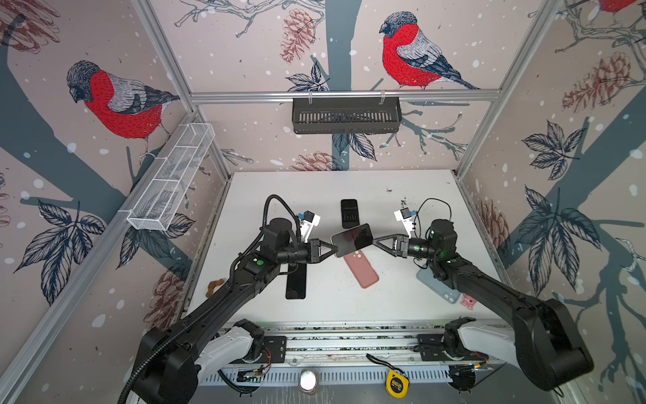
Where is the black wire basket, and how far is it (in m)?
(311, 114), 0.958 m
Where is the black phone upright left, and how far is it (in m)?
(298, 293), 0.857 m
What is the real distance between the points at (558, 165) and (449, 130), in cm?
46.0
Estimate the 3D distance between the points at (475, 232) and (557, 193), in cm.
36.1
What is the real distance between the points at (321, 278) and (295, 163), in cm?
59.8
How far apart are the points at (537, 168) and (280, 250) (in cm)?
83.1
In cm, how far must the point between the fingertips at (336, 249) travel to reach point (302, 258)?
12.0
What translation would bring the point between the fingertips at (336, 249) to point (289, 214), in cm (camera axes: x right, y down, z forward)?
-13.8, -10.6, -2.3
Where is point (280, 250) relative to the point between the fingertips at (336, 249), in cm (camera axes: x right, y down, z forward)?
-14.4, -2.4, -12.5
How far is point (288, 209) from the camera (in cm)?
70.9
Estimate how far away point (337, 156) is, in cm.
121.4
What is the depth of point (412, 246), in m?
0.71
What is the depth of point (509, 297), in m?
0.49
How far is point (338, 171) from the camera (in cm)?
126.7
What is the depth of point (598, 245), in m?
0.60
